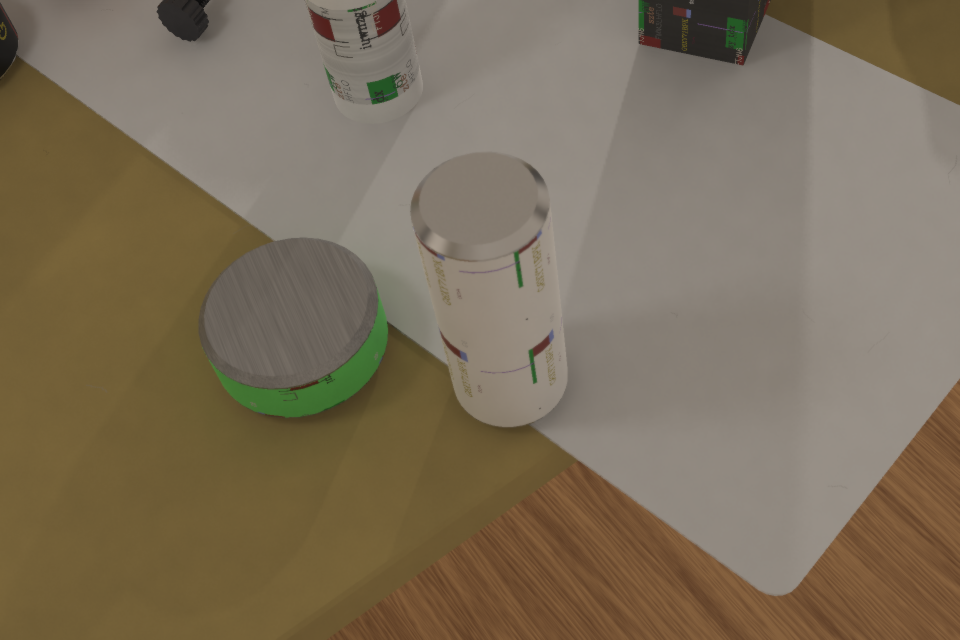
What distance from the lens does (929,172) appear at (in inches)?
24.05

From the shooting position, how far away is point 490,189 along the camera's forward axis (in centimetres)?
46.1

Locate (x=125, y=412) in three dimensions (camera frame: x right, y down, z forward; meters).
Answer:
(-0.170, 0.044, 0.587)

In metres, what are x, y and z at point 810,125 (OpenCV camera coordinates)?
(0.172, -0.101, 0.637)

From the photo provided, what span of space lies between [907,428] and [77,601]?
0.370 meters

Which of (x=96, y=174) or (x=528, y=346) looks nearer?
(x=528, y=346)

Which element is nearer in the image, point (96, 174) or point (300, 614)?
point (300, 614)

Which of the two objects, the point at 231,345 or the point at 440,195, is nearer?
the point at 440,195

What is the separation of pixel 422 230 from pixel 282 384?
0.416 ft

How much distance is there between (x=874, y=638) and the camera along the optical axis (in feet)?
4.144

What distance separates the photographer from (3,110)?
716 mm

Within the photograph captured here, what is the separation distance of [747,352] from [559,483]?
0.856m

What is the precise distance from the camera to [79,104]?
71.1 centimetres

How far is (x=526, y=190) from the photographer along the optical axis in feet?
1.506

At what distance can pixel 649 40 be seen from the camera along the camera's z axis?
0.678m

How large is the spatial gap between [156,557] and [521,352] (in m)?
0.189

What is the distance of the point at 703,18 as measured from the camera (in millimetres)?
649
